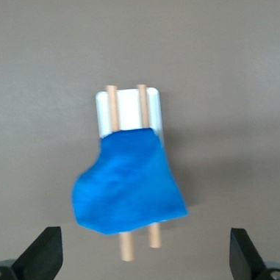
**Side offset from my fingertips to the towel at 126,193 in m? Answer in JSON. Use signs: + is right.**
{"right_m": -0.039}

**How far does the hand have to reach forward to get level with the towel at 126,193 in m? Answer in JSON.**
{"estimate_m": 0.205}

